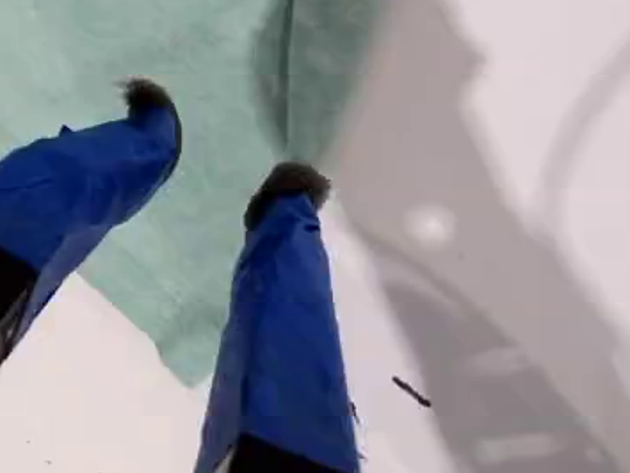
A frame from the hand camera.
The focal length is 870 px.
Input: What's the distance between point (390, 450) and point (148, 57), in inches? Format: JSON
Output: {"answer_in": 6.6}
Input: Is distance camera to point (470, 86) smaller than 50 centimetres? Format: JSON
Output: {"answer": true}
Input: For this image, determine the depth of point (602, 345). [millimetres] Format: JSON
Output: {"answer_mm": 278}
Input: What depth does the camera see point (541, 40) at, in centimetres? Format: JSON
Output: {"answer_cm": 26.1}
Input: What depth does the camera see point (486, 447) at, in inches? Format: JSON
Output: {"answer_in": 11.9}
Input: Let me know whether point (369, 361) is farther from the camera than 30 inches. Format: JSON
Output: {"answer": false}
